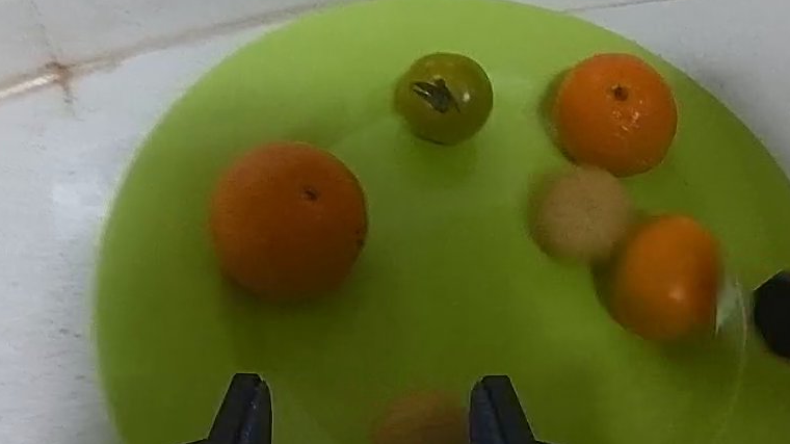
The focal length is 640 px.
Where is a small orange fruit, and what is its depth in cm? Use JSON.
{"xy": [287, 212], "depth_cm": 15.0}
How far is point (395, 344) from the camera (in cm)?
16.7
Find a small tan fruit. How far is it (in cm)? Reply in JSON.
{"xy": [420, 437], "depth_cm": 13.3}
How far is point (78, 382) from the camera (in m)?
0.16
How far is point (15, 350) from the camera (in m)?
0.16
